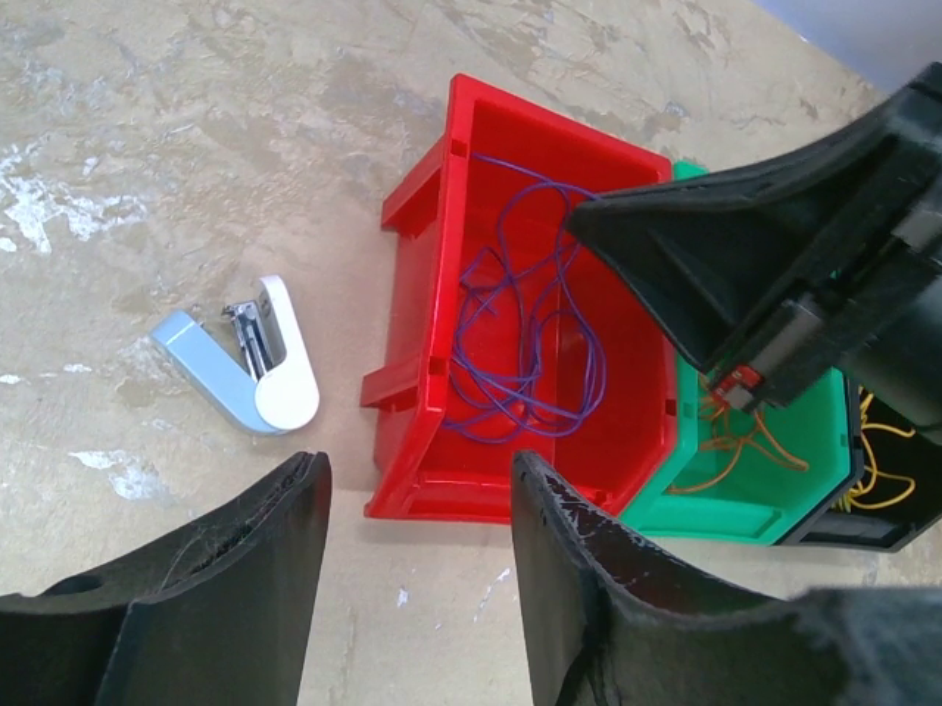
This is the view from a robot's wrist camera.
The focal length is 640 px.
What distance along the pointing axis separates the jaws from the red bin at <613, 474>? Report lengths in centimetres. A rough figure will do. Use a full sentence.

Counting only the direction the gripper points, the red bin at <613, 474> is ahead of the jaw tips by 8 centimetres.

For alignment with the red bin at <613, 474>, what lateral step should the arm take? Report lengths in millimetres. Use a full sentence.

The off-center distance of the red bin at <613, 474> from the gripper centerline is 84 millimetres right.

